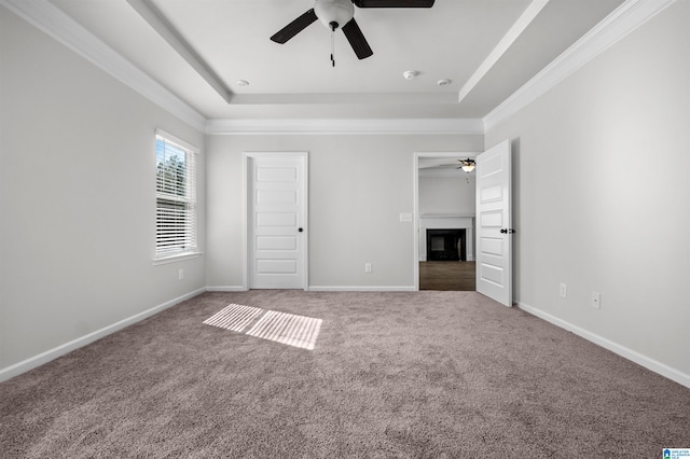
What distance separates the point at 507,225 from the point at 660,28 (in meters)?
2.06

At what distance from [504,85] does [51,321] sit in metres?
4.64

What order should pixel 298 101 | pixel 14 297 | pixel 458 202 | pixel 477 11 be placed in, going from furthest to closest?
pixel 458 202, pixel 298 101, pixel 477 11, pixel 14 297

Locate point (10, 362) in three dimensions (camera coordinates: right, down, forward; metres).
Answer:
(-2.10, 0.84, 1.96)

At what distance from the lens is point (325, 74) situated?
3.49 m

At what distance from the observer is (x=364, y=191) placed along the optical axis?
459cm

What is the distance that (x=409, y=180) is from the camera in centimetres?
459

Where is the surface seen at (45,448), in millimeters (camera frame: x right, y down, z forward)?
(-1257, 922, 1312)

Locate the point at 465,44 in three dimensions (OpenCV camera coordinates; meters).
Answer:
(1.11, -1.71, 2.89)

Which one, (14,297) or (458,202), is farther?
(458,202)

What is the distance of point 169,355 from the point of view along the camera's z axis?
2.31 m

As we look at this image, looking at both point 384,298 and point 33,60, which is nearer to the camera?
point 33,60

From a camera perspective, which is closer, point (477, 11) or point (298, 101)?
point (477, 11)

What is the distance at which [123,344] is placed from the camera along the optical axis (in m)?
2.54

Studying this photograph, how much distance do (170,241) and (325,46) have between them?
286 cm

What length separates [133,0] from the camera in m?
2.20

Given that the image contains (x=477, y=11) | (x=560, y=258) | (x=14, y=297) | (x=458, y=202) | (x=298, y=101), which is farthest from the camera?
(x=458, y=202)

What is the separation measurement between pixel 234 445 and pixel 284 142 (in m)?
3.96

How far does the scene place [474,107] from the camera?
4.09 metres

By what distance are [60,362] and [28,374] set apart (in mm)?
190

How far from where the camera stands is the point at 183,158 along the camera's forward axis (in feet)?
13.5

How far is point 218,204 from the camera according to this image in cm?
459

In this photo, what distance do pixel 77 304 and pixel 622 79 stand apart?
4.50 m
